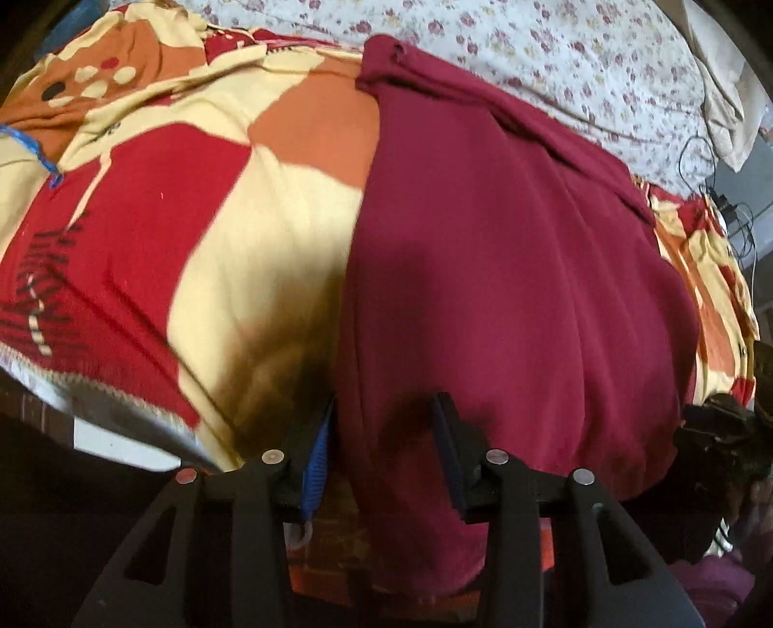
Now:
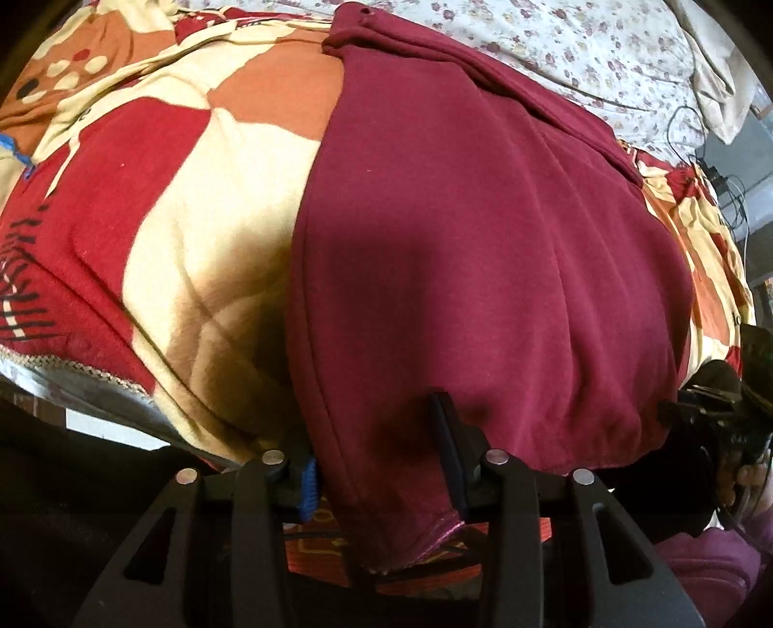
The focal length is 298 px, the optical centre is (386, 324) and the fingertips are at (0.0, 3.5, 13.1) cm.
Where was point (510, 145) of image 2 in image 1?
[534, 189]
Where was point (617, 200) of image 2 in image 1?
[631, 245]
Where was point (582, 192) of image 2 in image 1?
[600, 239]
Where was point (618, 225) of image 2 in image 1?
[630, 268]
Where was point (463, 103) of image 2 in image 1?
[491, 147]
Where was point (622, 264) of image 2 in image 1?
[632, 304]
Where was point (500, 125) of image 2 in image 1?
[525, 169]
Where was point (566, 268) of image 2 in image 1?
[580, 306]
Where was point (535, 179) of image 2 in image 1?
[555, 225]
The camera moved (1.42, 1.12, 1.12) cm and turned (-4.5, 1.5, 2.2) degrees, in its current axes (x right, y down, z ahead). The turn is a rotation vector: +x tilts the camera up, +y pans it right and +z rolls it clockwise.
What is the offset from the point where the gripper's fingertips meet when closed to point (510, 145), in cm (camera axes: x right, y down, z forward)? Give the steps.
Match in image 1: (534, 189)
Lens distortion: too large to triangulate
Depth by eye ≈ 13.8 cm
Right of the camera ≈ 7.1 cm
Down from the camera ≈ -10.3 cm
From the fingertips = (right, down, depth) - fingertips = (7.1, -10.3, 13.8) - (0.0, 3.5, 13.1) = (7.1, -13.8, 0.7) cm
Between the fingers? no
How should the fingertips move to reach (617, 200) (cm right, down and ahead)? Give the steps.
Match in image 1: (631, 245)
Lens distortion: too large to triangulate
Depth by eye ≈ 17.0 cm
Right of the camera ≈ 18.5 cm
Down from the camera ≈ -9.9 cm
From the fingertips = (right, down, depth) - fingertips = (18.5, -9.9, 17.0) - (0.0, 3.5, 13.1) = (18.5, -13.4, 3.9) cm
Between the fingers? no
